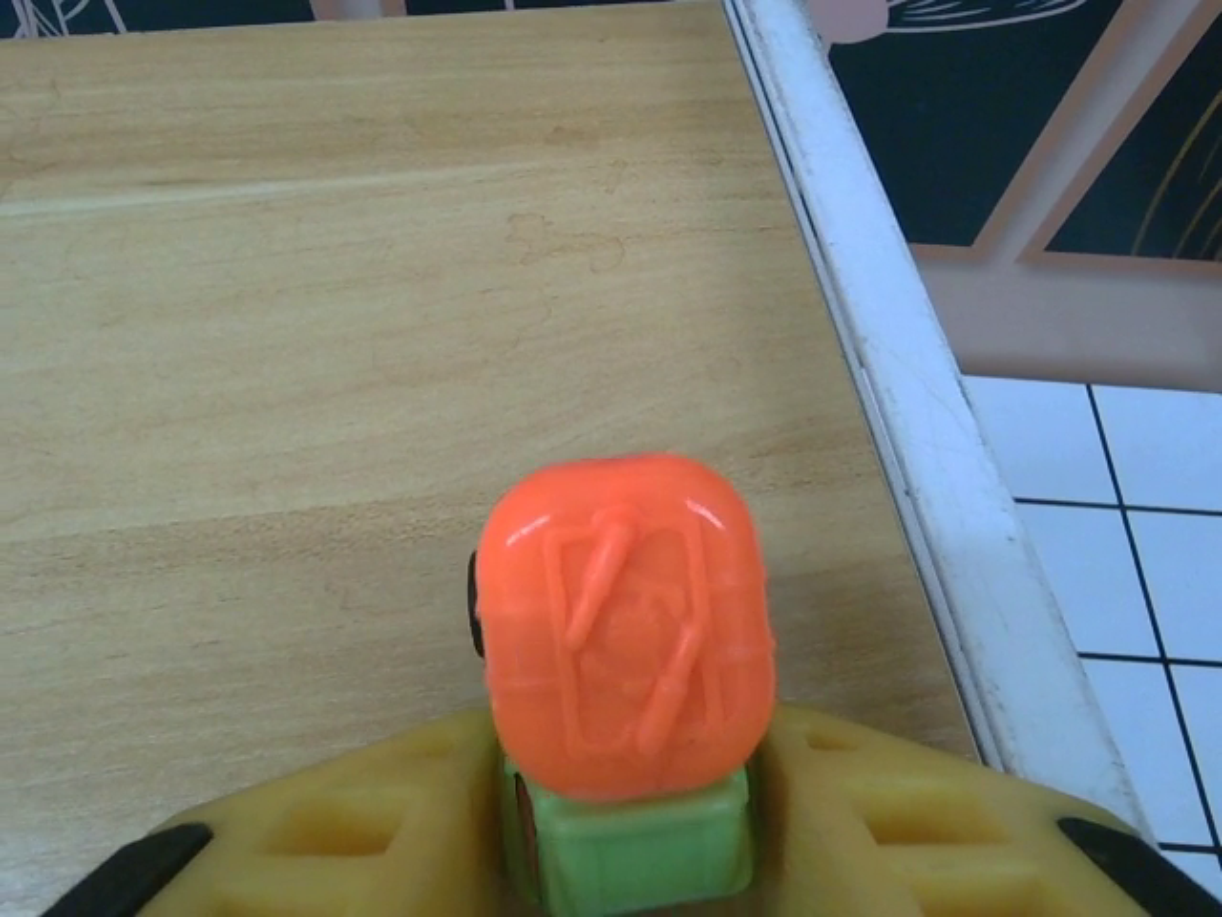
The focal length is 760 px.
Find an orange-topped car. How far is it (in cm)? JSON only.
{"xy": [621, 583], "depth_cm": 6.6}
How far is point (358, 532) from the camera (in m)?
0.112
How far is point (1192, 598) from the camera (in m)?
0.465
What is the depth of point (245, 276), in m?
0.135
